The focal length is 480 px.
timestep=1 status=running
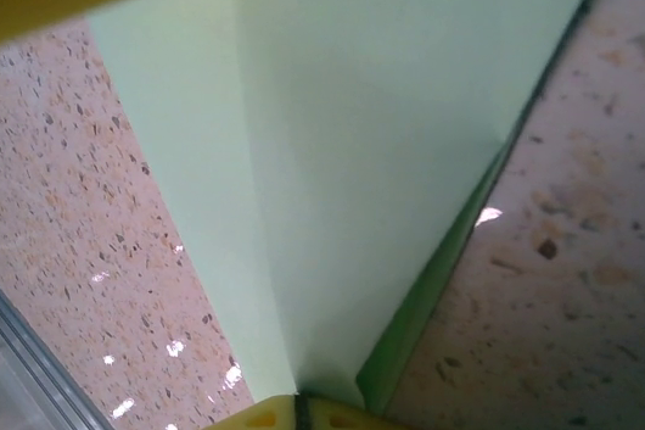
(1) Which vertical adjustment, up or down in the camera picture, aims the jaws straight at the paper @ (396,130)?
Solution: up
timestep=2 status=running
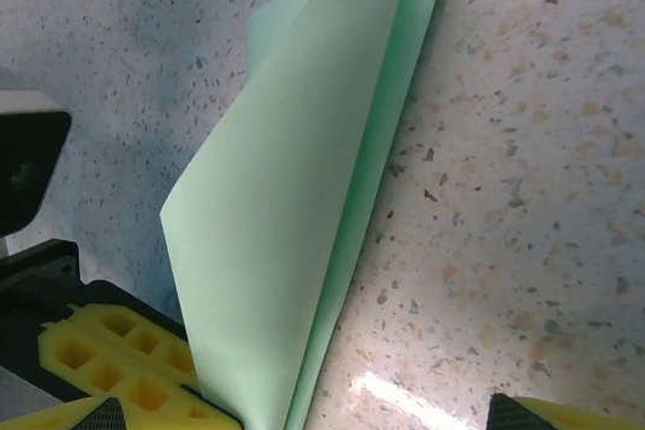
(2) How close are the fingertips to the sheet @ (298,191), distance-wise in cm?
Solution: around 5.2 centimeters
